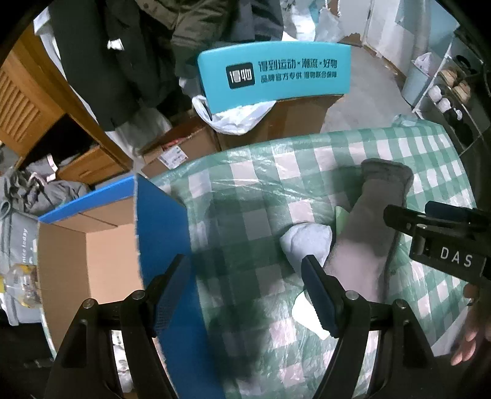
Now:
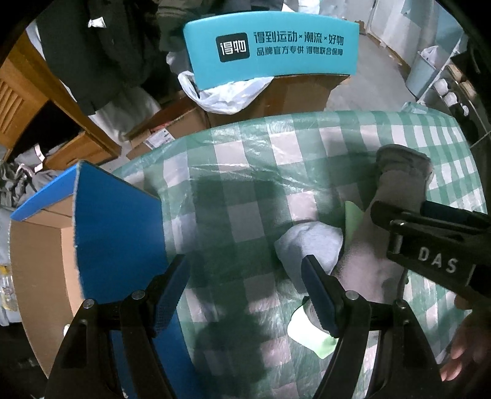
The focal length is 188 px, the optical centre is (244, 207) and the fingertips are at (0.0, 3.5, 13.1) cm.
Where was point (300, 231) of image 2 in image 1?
[298, 228]
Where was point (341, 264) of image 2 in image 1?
[332, 255]
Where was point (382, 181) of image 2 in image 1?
[364, 188]
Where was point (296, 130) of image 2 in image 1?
[295, 151]
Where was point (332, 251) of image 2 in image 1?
[323, 243]
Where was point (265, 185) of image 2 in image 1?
[271, 196]
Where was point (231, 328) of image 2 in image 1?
[245, 311]
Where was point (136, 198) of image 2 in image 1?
[171, 206]
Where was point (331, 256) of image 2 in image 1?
[323, 247]
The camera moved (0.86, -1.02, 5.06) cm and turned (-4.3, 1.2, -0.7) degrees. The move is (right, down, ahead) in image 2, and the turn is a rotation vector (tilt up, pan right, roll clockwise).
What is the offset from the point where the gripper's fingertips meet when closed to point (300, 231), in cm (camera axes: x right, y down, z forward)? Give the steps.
Match in image 1: (298, 228)
Lens distortion: too large to triangulate
Depth ~ 14.6 cm
Right of the camera ~ 4.5 cm
Down from the camera ~ 1.9 cm
Offset = (right, down, depth) - fingertips = (4.5, 1.9, 14.6) - (0.0, 3.5, 13.1) = (4.5, -1.6, 1.5) cm
Between the fingers? no
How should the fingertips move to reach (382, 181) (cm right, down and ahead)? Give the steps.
Match in image 1: (364, 188)
Lens distortion: too large to triangulate
Depth ~ 14.4 cm
Right of the camera ~ 13.2 cm
Down from the camera ~ -2.5 cm
Offset = (right, down, depth) - fingertips = (13.2, -2.5, 14.4) - (0.0, 3.5, 13.1) = (13.2, -6.0, 1.3) cm
Between the fingers? no
